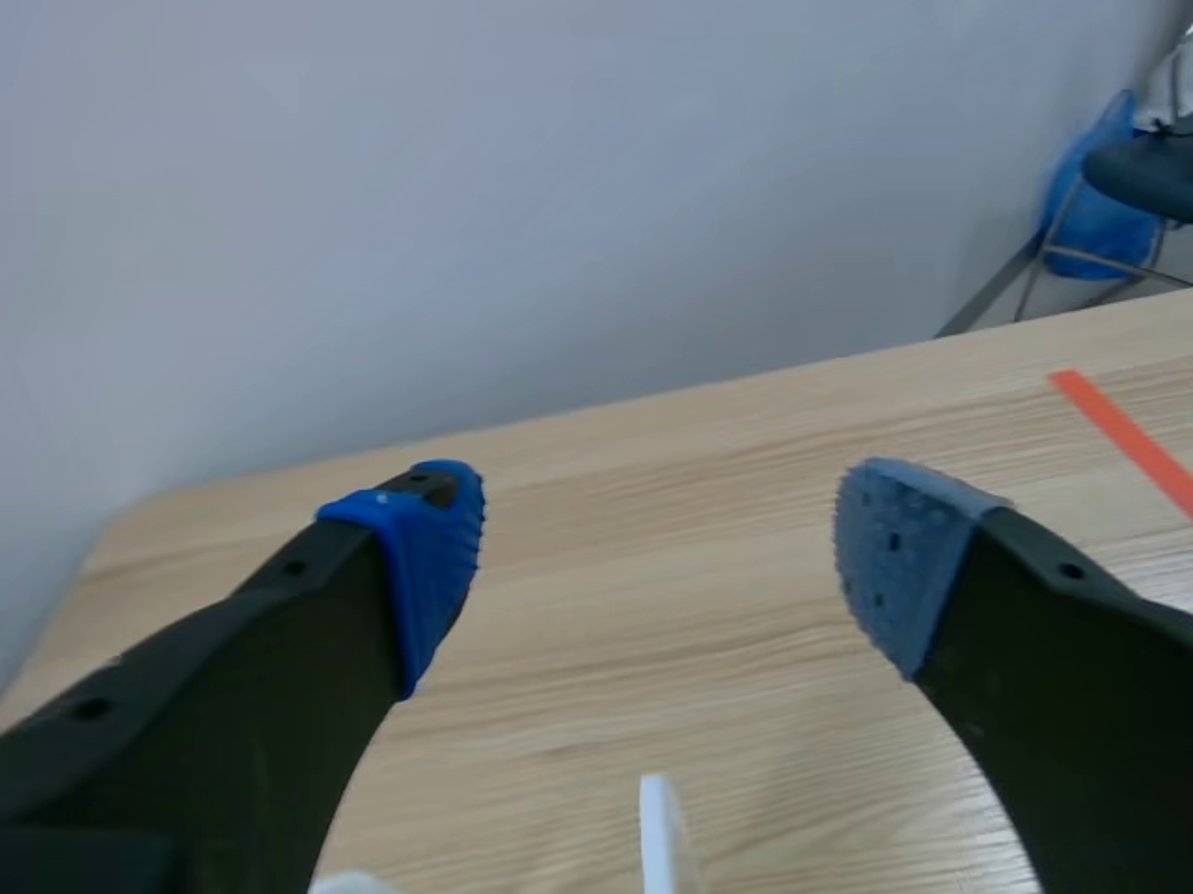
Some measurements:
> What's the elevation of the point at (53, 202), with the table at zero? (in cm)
It's 18.9 centimetres up.
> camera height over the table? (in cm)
The camera is at 30.8 centimetres.
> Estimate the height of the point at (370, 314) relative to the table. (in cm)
Its height is 2.1 centimetres.
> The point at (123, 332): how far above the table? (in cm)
It's 9.9 centimetres up.
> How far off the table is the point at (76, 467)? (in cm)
It's 2.6 centimetres up.
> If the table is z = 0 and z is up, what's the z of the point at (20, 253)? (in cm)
Its height is 16.9 centimetres.
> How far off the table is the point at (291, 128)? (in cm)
Its height is 18.1 centimetres.
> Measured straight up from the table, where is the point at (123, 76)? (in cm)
It's 24.0 centimetres up.
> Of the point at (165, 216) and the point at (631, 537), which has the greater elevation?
It's the point at (165, 216).
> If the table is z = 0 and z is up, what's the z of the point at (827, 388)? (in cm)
It's 0.0 centimetres up.
